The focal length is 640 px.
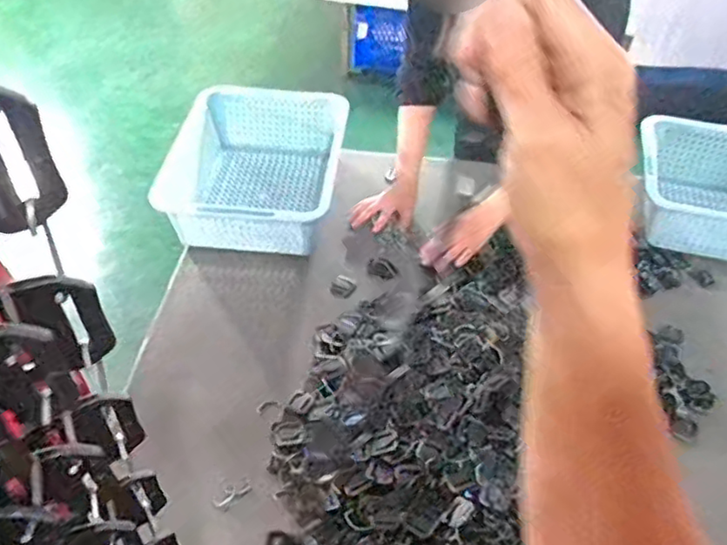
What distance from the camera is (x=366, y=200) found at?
4.089ft

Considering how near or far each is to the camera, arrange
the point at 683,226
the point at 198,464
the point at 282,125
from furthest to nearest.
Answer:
the point at 282,125
the point at 683,226
the point at 198,464

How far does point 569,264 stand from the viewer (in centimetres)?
24.4

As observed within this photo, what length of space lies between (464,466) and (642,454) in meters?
0.558

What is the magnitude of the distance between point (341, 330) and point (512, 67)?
82.2 centimetres

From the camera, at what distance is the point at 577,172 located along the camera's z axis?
227mm

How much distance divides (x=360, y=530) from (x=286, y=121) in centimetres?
85.7

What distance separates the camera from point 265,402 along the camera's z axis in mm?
926

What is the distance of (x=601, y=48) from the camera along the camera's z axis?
0.751ft

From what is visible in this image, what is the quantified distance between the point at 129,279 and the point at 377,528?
166.1 cm

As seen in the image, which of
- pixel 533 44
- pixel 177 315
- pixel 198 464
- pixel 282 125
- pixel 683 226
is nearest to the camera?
pixel 533 44

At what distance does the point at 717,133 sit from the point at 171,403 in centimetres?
121.6

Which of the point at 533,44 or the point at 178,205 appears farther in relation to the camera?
the point at 178,205

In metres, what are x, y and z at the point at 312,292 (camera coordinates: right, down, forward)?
(-0.089, 0.034, 1.114)

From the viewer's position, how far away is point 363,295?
42.83 inches

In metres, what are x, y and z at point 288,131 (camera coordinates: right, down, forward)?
(-0.158, -0.296, 1.351)

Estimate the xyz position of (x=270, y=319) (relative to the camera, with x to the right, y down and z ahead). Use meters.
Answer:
(-0.155, 0.079, 1.068)

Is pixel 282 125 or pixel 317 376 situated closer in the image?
pixel 317 376

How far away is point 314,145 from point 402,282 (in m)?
0.431

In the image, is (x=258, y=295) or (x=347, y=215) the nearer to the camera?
(x=258, y=295)

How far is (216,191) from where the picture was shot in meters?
1.253

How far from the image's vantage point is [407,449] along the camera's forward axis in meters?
0.850

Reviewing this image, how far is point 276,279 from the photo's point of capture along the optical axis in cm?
113.3
